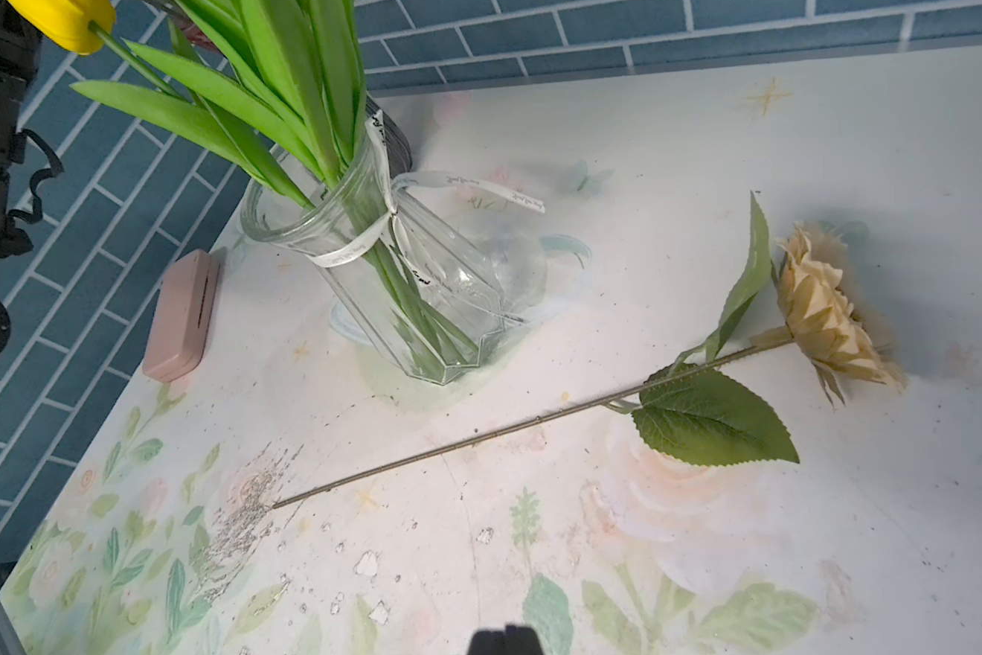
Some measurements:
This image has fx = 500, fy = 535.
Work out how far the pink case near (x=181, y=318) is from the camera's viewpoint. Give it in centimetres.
Approximately 59.4 cm.
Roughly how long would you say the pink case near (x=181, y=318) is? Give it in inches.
That's around 6.5 in.
